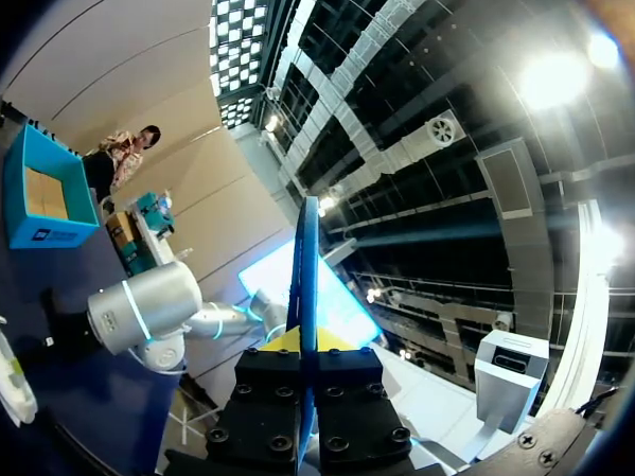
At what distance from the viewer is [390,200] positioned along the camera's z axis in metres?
4.953

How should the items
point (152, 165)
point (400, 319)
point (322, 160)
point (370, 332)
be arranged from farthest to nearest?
point (400, 319) → point (322, 160) → point (152, 165) → point (370, 332)

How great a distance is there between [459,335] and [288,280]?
18.779ft

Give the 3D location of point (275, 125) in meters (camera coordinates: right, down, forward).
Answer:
(-1.332, -3.584, 6.422)

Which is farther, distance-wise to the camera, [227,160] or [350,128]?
[350,128]

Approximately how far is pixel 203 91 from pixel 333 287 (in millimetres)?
2432

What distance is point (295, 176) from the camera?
23.535 feet

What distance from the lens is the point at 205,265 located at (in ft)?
6.587

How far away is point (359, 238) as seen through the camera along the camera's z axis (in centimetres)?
655.1

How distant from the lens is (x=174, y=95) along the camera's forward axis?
63.63 inches

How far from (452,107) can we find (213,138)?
3.547 m

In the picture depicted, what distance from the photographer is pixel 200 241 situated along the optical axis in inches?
80.75

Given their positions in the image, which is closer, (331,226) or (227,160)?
(227,160)

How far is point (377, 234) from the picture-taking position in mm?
5935

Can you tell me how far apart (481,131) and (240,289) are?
3.979 metres

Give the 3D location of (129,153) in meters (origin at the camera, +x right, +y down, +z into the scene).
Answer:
(-1.568, -0.723, 1.286)

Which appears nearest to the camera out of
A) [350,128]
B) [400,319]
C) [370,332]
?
[370,332]

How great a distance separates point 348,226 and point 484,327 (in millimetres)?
4871

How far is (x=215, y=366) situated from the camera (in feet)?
5.901

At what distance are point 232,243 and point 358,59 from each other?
3832mm

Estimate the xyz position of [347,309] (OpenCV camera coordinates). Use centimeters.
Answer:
(22.4, 53.3, 161.7)

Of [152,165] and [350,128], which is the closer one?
[152,165]

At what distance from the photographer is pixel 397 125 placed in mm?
3688
